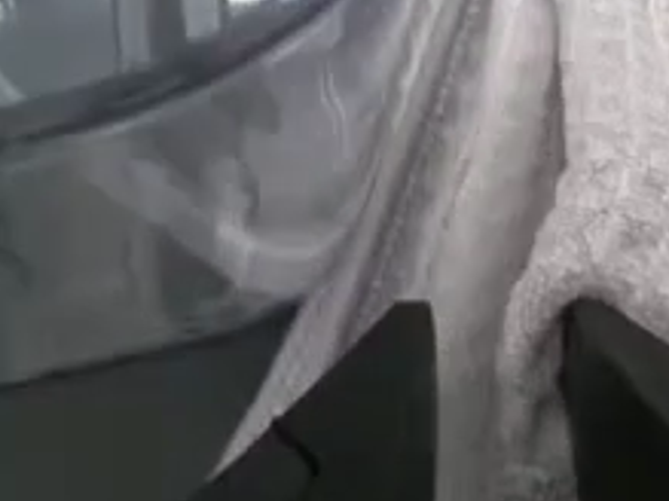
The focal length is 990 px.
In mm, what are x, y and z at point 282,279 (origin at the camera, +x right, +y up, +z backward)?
(-8, -4, -153)

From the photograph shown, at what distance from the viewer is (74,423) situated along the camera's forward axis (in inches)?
6.15

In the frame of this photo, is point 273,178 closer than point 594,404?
No

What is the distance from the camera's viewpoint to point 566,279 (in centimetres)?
11.1

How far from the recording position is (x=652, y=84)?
131 mm

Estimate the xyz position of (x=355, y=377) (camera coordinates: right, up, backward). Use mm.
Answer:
(2, -11, -86)

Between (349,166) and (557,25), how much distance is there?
38 mm

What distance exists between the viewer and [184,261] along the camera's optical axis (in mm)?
156

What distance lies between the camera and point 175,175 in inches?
6.15

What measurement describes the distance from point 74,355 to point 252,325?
0.027 meters

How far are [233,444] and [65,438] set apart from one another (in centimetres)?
2.6

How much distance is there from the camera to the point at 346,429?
2.98 inches

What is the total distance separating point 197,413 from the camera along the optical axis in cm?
15.5

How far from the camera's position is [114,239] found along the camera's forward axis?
157 millimetres

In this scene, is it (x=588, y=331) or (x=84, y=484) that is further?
(x=84, y=484)

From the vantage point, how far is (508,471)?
0.385ft

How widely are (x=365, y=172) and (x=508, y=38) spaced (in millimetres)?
29

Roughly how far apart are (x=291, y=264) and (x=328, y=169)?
0.051 feet

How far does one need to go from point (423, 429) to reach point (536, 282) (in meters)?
0.034

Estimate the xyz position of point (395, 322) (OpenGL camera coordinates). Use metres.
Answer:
(0.006, -0.007, -0.099)

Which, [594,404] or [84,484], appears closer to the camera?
[594,404]
